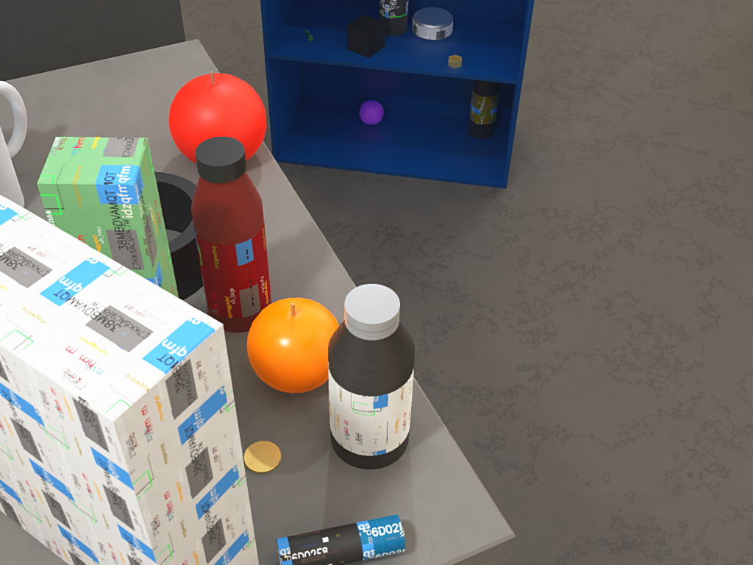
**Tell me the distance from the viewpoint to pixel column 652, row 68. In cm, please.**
The camera is 239.2 centimetres from pixel column 652, row 68.

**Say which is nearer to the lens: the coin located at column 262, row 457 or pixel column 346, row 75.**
The coin located at column 262, row 457 sits closer.

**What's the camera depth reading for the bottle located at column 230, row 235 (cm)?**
I'd estimate 58.4 centimetres.

